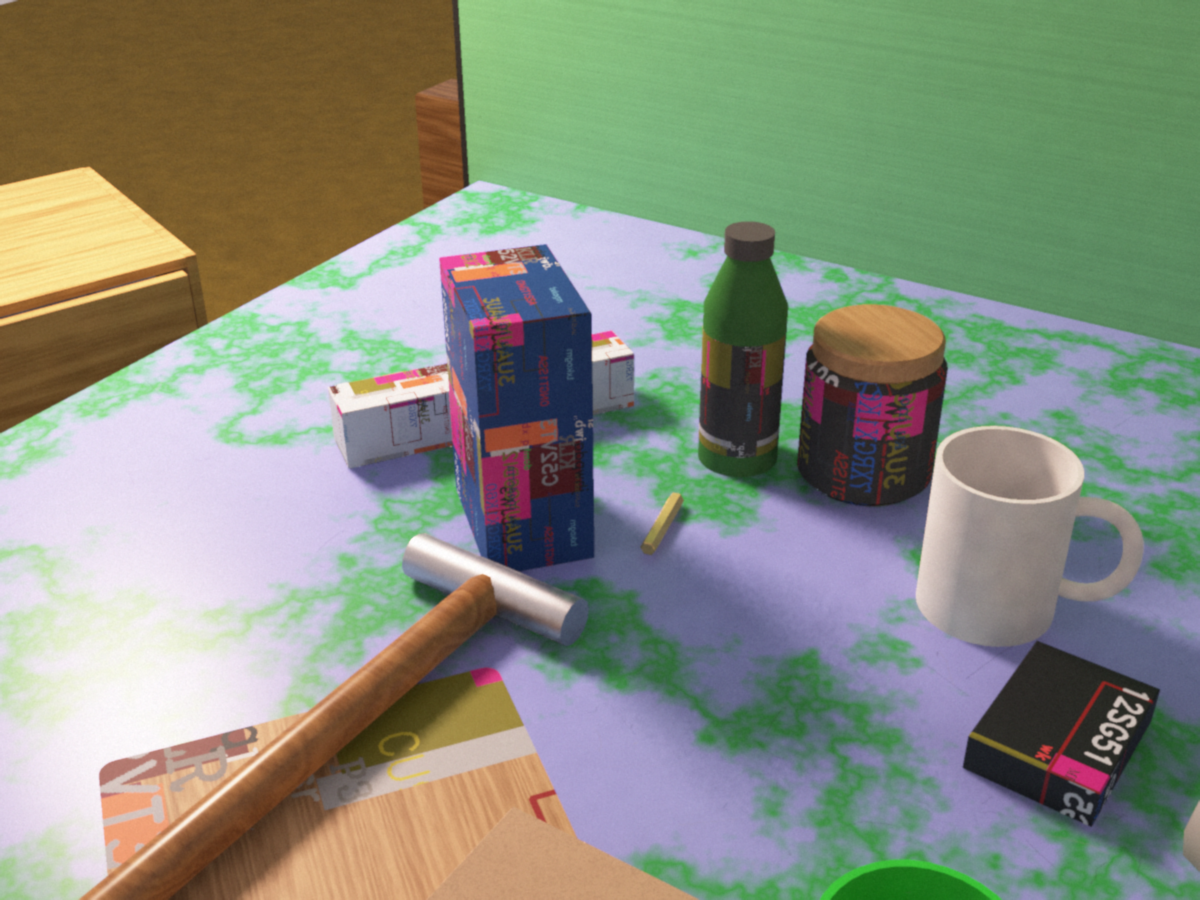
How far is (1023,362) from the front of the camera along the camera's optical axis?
3.292 ft

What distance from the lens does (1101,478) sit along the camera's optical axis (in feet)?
2.862

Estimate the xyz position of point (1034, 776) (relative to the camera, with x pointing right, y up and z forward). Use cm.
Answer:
(20.1, -15.1, 63.3)

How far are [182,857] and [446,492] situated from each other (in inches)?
12.74

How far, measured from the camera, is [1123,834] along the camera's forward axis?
0.623 metres

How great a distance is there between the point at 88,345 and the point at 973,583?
92.8 centimetres

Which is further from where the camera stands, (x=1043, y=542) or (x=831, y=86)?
(x=831, y=86)

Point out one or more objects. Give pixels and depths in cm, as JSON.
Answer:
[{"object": "jar", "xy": [872, 404], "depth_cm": 80.2}, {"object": "bottle", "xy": [743, 356], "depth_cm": 83.0}]

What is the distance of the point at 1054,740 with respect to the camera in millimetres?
643

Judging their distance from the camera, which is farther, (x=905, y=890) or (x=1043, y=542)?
(x=1043, y=542)

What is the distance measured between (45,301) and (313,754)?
80.0 cm

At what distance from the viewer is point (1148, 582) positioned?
0.781 m

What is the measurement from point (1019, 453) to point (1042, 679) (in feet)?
0.436

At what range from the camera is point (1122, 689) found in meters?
0.672

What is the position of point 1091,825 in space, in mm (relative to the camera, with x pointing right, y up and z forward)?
(225, -172, 626)

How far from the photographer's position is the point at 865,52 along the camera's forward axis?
3.453 feet

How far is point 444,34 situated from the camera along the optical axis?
15.720 feet
